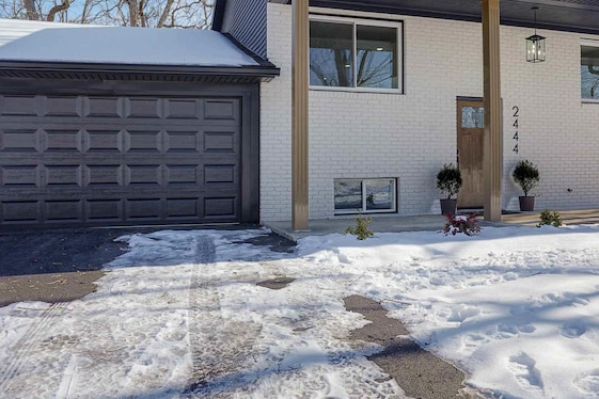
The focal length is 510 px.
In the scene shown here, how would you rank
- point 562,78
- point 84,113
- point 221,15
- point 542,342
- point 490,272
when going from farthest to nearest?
point 221,15
point 562,78
point 84,113
point 490,272
point 542,342

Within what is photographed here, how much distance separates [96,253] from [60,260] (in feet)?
1.44

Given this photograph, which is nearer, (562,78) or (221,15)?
(562,78)

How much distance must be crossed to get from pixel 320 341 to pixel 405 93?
654 cm

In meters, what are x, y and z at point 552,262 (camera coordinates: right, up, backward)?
(2.43, -0.60, -4.78)

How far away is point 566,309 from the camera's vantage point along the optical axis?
329 centimetres

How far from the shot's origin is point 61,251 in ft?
19.8

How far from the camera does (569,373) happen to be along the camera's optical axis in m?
2.38

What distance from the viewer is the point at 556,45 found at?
9.52 m

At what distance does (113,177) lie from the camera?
7822 mm

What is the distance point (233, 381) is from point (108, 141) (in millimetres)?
6094

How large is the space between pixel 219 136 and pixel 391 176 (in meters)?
2.98

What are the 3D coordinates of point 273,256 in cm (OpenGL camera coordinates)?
(-26, -59, -546)

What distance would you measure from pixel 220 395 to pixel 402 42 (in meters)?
7.63

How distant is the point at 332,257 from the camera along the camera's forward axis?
17.3ft

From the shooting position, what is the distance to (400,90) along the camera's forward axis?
8710 mm

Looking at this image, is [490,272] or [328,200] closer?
[490,272]

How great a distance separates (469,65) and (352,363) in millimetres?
7647

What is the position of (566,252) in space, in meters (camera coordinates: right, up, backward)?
(2.86, -0.56, -5.31)

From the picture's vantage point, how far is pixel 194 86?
25.8 feet

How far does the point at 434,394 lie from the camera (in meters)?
2.32

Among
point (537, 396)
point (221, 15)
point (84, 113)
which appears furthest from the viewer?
point (221, 15)

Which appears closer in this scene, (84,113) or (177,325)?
(177,325)
